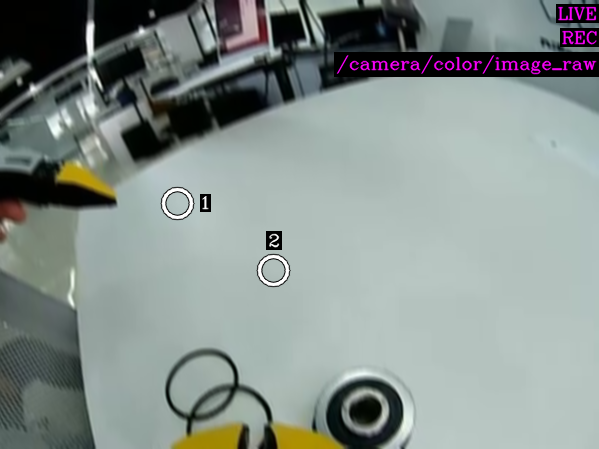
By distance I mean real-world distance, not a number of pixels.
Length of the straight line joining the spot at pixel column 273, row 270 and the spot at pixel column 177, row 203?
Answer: around 180 mm
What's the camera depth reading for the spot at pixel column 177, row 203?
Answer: around 325 mm
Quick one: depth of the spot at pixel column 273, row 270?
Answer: around 204 mm
